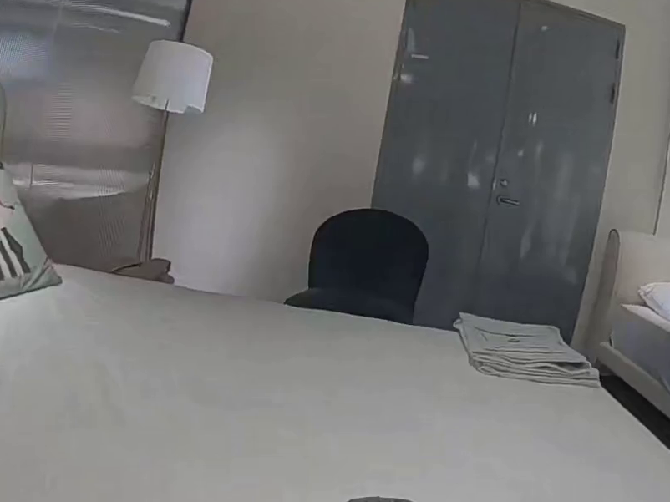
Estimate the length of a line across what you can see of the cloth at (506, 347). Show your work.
Real size: about 30.5 cm
Opposite edges: (462, 341), (587, 360)
Size in pixels = sqrt((587 - 462)^2 + (360 - 341)^2) = 126 px
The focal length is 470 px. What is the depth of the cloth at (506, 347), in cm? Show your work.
Depth = focal length * real size / size in pixels = 470 * 30.5 / 126 = 113.8 cm
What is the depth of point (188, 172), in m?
2.638
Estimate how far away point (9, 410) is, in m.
0.490
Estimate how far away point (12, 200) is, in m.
0.975
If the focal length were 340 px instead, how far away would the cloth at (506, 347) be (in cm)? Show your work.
Depth = focal length * real size / size in pixels = 340 * 30.5 / 126 = 82.3 cm
